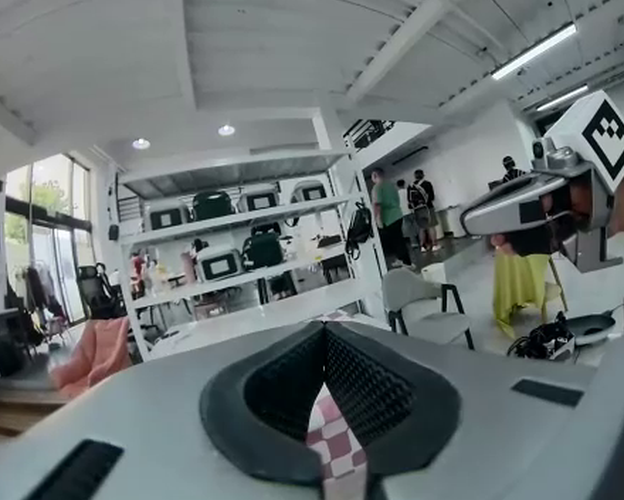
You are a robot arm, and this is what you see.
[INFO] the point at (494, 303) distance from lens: 1.42 m.
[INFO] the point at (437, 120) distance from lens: 2.97 m.
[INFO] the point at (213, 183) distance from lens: 1.84 m.
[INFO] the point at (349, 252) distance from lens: 1.71 m.
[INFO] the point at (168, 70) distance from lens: 1.28 m.
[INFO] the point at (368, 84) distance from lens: 1.93 m.
